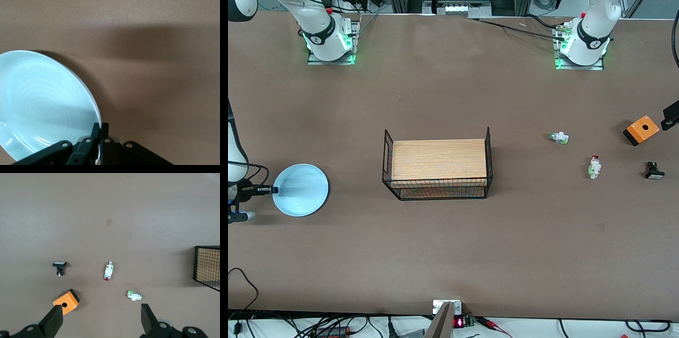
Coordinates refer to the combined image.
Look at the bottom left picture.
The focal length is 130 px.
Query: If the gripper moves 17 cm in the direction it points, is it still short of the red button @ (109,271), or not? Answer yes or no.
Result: Yes.
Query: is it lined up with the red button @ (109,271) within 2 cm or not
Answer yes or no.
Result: No.
